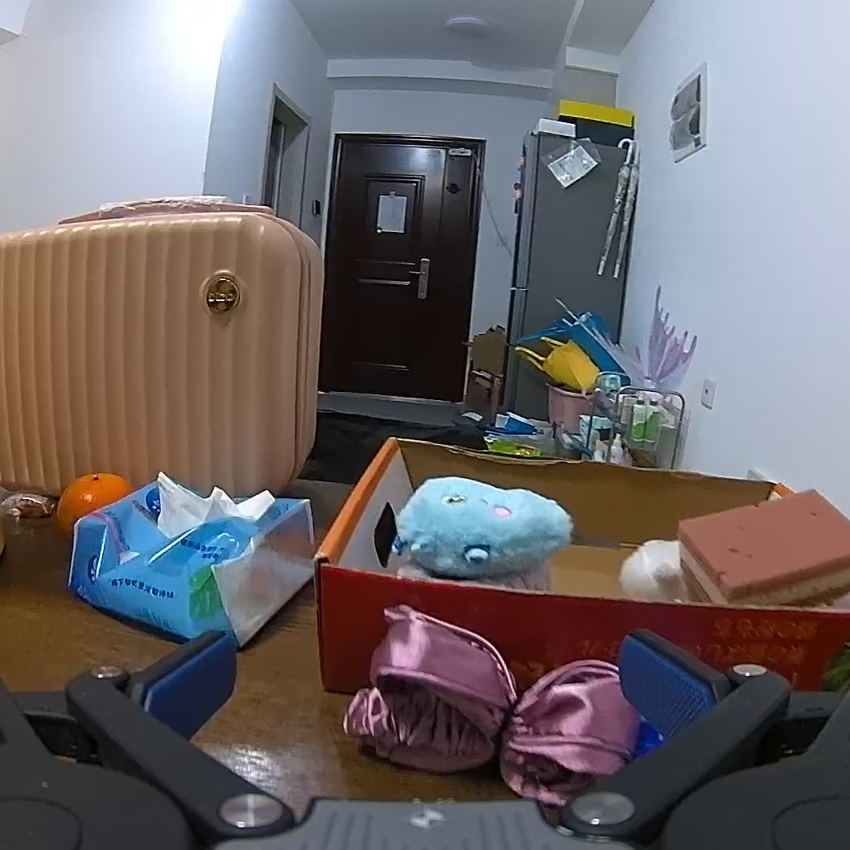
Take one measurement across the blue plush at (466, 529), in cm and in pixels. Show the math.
Actual span ≈ 8.8 cm
Opposite edges: (395, 522), (570, 541)
Apparent span = √((570 - 395)² + (541 - 522)²) = 176 px
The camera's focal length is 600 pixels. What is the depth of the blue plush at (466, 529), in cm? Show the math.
Distance = focal length × actual span / apparent span = 600 × 8.8 / 176 = 30.0 cm
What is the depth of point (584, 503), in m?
0.46
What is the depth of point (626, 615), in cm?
24.6
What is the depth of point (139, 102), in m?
2.12
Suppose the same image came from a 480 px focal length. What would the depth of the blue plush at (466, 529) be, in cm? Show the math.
Distance = focal length × actual span / apparent span = 480 × 8.8 / 176 = 24.0 cm
